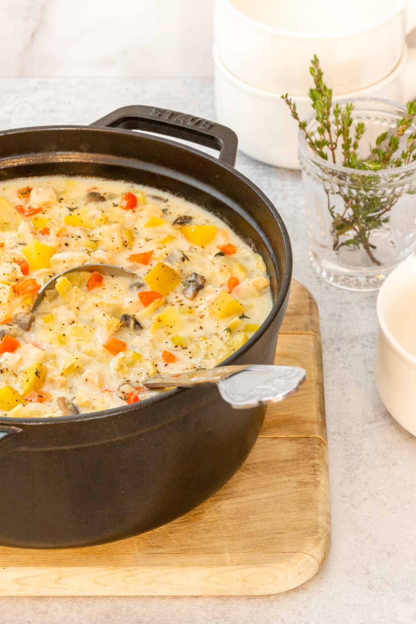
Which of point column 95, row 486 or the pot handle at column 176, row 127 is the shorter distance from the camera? Point column 95, row 486.
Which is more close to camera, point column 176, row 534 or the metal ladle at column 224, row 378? The metal ladle at column 224, row 378.
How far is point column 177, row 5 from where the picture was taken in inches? 49.5 inches.
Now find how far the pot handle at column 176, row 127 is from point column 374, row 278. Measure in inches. 8.7 inches.
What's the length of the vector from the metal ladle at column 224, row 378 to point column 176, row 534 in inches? 6.4 inches.
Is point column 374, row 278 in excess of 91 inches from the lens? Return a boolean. False
